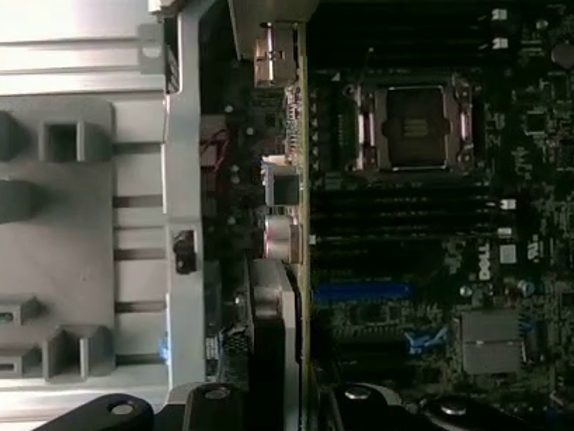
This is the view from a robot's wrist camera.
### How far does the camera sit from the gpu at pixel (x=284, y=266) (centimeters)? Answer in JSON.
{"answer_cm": 15.7}

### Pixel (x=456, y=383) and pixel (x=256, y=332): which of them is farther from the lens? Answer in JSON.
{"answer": "pixel (x=456, y=383)"}

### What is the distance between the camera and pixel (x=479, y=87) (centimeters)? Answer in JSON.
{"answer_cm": 41.1}

